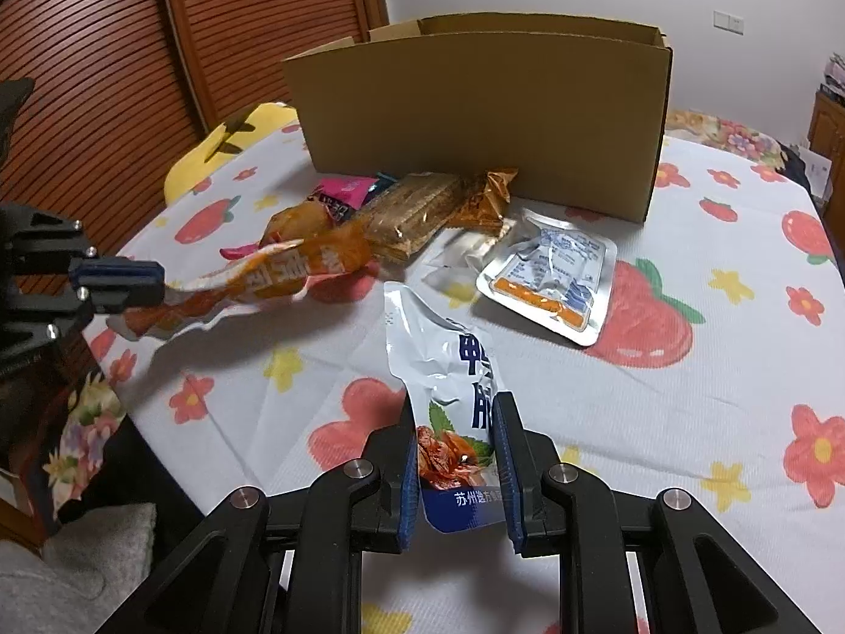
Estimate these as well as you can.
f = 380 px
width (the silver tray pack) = 6 cm.
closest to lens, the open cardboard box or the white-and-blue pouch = The white-and-blue pouch.
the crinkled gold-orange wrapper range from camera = 22 cm.
